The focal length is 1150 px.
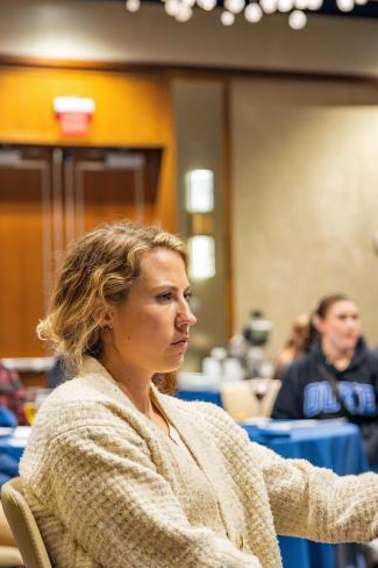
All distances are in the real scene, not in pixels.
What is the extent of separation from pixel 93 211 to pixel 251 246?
139 centimetres

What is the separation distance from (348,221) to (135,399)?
8.24m

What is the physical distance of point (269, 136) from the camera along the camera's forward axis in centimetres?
1001

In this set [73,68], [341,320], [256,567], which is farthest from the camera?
[73,68]

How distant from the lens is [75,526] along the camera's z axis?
194 cm

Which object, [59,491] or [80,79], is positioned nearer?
[59,491]

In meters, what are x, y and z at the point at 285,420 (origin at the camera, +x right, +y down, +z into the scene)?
(0.45, 0.64, 5.38)

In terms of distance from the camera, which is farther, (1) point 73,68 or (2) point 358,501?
(1) point 73,68

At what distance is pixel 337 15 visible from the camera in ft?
32.9

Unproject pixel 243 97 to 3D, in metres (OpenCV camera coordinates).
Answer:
(0.47, -1.60, 9.87)

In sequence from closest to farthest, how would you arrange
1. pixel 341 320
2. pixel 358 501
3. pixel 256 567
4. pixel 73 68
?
pixel 256 567, pixel 358 501, pixel 341 320, pixel 73 68

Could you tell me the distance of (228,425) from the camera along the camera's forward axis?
7.63ft

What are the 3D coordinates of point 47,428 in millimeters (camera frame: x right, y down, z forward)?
(-244, 249, 1982)

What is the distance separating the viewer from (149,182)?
9742 mm

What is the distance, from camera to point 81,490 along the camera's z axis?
1919 mm

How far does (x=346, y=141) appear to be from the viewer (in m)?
10.3

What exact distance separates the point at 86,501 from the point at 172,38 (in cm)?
807

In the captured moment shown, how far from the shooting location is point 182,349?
2207mm

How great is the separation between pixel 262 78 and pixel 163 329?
8.01 m

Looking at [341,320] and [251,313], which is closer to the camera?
[341,320]

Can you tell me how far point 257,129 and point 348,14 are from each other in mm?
1275

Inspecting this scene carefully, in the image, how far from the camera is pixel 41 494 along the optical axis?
78.9 inches

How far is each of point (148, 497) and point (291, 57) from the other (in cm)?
845
